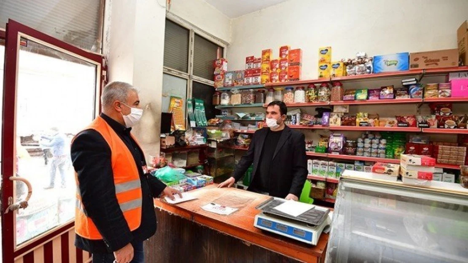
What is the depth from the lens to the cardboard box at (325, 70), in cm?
365.8
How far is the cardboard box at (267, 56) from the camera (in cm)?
422.7
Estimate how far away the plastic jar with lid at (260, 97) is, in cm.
438.7
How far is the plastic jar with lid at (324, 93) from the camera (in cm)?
368.8
